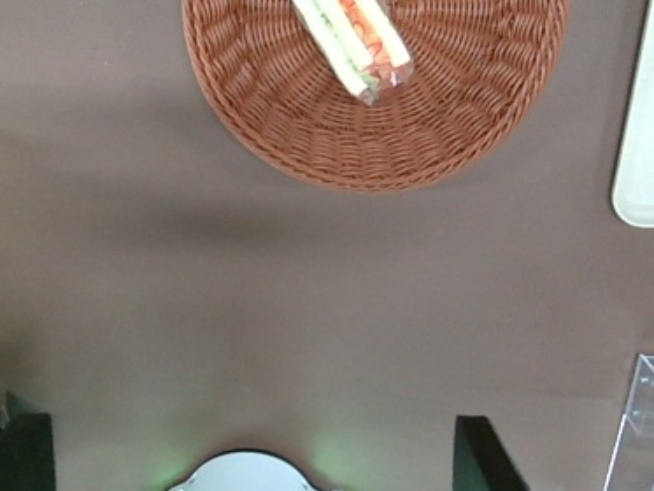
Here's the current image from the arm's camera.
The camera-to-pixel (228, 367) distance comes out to 0.710 m.
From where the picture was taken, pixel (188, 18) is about 0.508 m away.
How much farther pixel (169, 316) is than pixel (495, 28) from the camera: 0.129 m.
